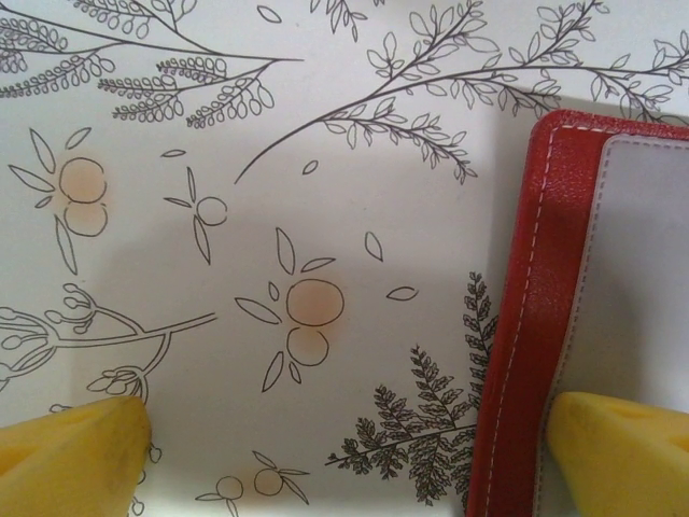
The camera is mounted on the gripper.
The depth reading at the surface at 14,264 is 0.093 m.
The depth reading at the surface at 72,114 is 0.091 m.
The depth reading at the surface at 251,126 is 0.091 m.
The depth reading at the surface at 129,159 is 0.092 m.
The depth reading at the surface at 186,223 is 0.093 m.
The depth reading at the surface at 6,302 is 0.094 m.
